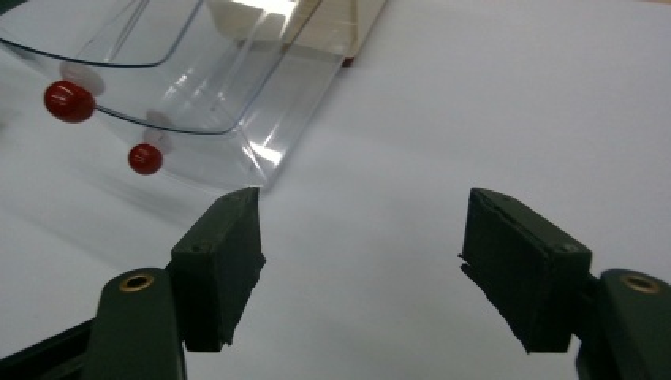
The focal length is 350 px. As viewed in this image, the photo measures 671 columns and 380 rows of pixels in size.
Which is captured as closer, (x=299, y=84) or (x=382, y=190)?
(x=382, y=190)

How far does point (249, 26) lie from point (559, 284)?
1.087ft

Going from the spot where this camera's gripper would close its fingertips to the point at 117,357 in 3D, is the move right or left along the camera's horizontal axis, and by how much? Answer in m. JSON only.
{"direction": "left", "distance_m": 0.040}

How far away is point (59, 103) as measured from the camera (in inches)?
5.36

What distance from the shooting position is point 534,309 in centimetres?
7.0

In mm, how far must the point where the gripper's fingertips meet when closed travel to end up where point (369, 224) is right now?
78

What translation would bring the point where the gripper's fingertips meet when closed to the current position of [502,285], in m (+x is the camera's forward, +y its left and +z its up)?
(-0.031, -0.031, -0.016)

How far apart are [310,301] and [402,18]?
273 mm

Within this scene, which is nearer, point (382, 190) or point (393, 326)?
point (393, 326)

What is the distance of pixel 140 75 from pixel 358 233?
24.2cm

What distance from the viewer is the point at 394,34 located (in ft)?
0.996

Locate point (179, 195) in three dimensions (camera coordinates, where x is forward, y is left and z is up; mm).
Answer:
(212, 96, -4)

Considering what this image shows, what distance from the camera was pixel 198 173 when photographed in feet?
0.725

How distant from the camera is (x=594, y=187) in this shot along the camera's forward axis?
0.629ft

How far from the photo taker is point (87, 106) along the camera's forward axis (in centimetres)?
14.1

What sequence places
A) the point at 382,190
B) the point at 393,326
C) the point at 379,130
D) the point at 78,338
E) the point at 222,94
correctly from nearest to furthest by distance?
the point at 78,338 → the point at 393,326 → the point at 382,190 → the point at 379,130 → the point at 222,94

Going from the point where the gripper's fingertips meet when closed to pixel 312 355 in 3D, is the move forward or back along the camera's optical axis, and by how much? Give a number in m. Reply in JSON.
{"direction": "forward", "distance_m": 0.039}

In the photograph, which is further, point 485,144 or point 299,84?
point 299,84

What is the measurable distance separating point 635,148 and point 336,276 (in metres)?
0.196

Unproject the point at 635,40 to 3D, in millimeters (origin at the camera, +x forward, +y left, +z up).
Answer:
(271, -238, 118)

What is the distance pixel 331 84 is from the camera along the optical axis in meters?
0.266

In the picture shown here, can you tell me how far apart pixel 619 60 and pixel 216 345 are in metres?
0.329

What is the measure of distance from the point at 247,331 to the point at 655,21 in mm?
388

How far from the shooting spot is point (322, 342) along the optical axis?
0.154m

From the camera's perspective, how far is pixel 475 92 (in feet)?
0.815

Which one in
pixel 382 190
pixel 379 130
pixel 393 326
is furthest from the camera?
pixel 379 130

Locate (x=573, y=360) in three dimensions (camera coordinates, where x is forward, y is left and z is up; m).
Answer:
(0.134, -0.094, -0.067)
